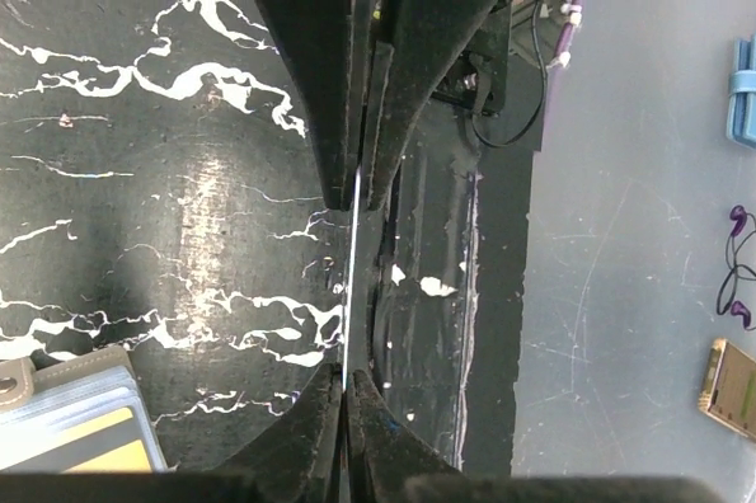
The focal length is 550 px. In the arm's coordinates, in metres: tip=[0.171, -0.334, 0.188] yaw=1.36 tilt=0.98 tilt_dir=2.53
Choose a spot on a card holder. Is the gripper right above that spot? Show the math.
Card holder: at (56, 419)
Where the gripper would land: (187, 340)
Gap right in the image ≈ -0.064 m
Gap up in the image ≈ -0.033 m
Image right, in the arm's axes = (cos(yaw), sin(yaw)) = (cos(1.36), sin(1.36)) = (0.209, 0.978)
Image up, in the arm's axes = (-sin(yaw), cos(yaw)) = (-0.978, 0.209)
Move = gap right · image right + gap up · image up = -0.064 · (0.209, 0.978) + (-0.033) · (-0.978, 0.209) = (0.019, -0.069) m
New position = tip + move = (0.171, -0.334) + (0.019, -0.069) = (0.190, -0.403) m
Length of the move = √(0.019² + (-0.069)²) = 0.072 m
Lined up (within 0.02 m)? 0.072 ≥ 0.02, so no
